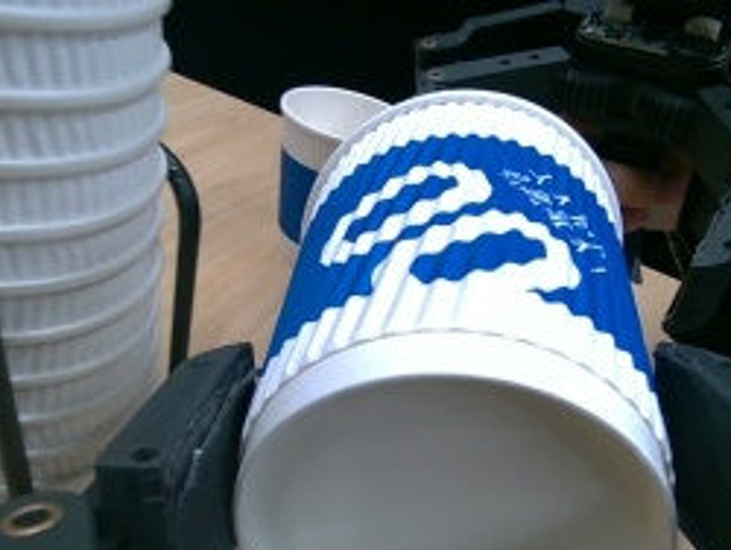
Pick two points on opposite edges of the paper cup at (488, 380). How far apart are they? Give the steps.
Actual size ≈ 4.8 cm
Endpoints: (253, 404), (649, 365)
Size in pixels = √((649 - 253)² + (404 - 365)²) = 398 px
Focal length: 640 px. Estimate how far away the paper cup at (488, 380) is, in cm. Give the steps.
Depth = focal length · actual size / size in pixels = 640 · 4.8 / 398 = 7.7 cm
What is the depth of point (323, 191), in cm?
11.0
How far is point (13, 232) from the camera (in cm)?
13.6
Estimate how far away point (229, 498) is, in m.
0.083
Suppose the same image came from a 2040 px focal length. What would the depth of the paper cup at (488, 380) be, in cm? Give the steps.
Depth = focal length · actual size / size in pixels = 2040 · 4.8 / 398 = 24.6 cm
